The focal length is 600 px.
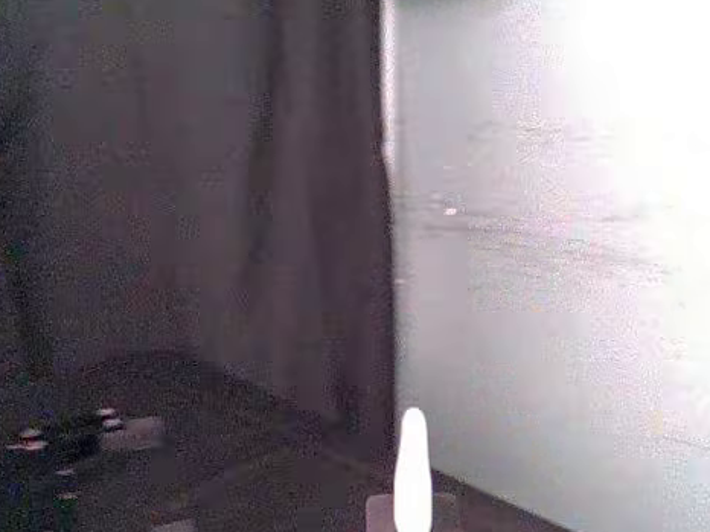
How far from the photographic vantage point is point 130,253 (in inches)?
30.10

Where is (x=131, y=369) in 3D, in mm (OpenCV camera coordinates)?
(-280, 131, 754)

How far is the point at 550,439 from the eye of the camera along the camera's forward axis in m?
0.769

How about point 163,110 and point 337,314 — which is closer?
point 163,110

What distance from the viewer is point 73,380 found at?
0.725m

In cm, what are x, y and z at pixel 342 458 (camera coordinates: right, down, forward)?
(-1.2, 17.5, 54.1)

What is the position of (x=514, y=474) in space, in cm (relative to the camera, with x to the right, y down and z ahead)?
(22.2, 29.1, 81.7)

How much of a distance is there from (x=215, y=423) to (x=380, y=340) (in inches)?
12.90

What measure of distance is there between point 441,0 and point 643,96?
289 mm

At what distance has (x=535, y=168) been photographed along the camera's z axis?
0.724 meters

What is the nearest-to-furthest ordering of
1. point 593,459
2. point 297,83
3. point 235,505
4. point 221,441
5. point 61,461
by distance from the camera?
point 61,461 → point 235,505 → point 221,441 → point 593,459 → point 297,83

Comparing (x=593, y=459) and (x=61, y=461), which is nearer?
(x=61, y=461)

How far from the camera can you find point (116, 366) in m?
0.765

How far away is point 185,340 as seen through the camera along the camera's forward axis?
830 millimetres

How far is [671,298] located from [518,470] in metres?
0.323

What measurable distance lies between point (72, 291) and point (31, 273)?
2.03 inches

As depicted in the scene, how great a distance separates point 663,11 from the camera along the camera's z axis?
0.601 metres

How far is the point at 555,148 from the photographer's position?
2.307ft

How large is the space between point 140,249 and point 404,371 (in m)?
0.425

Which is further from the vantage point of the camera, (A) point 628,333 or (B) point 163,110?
(B) point 163,110

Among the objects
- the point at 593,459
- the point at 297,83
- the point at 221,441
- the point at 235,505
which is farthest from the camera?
the point at 297,83

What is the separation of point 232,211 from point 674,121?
0.535 meters

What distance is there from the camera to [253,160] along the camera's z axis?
2.635 feet
